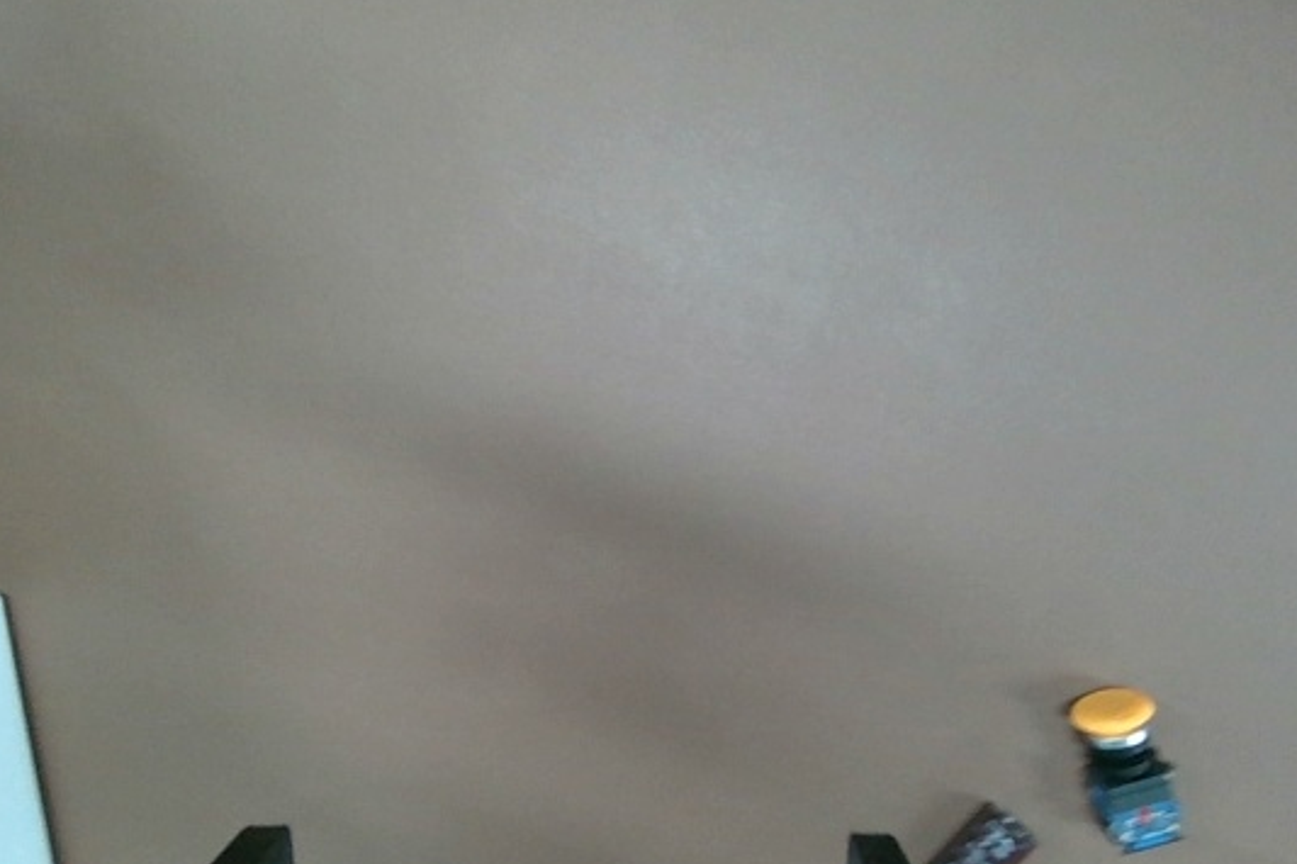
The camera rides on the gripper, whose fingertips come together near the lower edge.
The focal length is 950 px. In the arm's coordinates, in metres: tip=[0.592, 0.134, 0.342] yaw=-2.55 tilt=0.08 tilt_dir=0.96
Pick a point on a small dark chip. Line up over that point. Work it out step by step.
Small dark chip: pixel (989, 845)
Spot straight below the gripper: (661, 533)
Offset right in the picture ≈ 0.174 m
Offset up in the picture ≈ -0.165 m
Picture right, in the arm's axes = (cos(yaw), sin(yaw)) = (cos(-2.55), sin(-2.55)) = (-0.830, -0.558)
Picture up, in the arm's axes = (-sin(yaw), cos(yaw)) = (0.558, -0.830)
Move = offset right × picture right + offset up × picture up = 0.174 × (-0.830, -0.558) + (-0.165) × (0.558, -0.830) = (-0.236, 0.040) m
Goal = tip + move = (0.592, 0.134) + (-0.236, 0.040) = (0.356, 0.174) m
Distance to move = √((-0.236)² + 0.040²) = 0.239 m
Already lined up (within 0.02 m)? 0.239 ≥ 0.02, so no
